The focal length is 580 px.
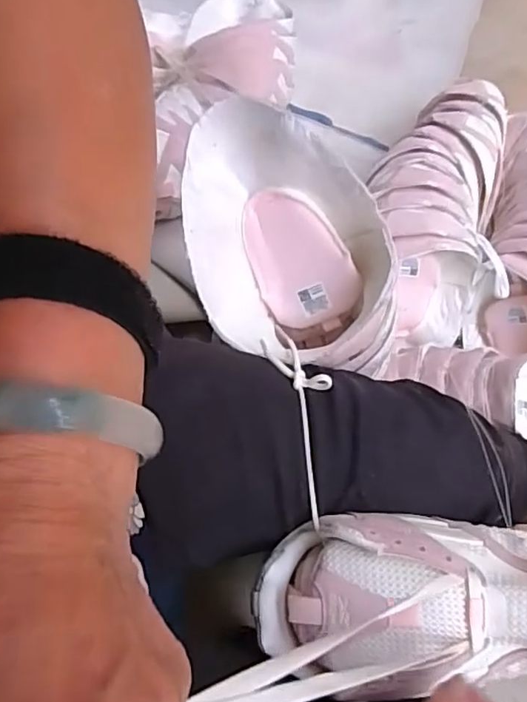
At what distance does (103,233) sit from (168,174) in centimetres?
57.9

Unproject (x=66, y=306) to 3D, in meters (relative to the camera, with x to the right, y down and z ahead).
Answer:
(-0.055, -0.011, 0.166)

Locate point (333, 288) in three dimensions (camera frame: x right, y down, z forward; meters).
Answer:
(0.060, -0.049, 0.490)

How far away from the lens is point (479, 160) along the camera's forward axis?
75.1 cm

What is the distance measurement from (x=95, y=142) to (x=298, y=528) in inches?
11.58

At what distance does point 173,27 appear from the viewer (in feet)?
3.039

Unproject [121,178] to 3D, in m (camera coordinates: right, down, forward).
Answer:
(-0.044, -0.053, 0.187)

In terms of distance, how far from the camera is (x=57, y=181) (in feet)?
0.569

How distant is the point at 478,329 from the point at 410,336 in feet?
0.337

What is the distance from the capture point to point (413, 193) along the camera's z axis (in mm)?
711

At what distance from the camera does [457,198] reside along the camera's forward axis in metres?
0.727

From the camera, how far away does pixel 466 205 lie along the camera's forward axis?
74.7 cm

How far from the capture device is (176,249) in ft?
2.636

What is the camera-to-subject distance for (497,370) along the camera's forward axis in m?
0.613

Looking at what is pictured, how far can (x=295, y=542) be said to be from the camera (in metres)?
0.392
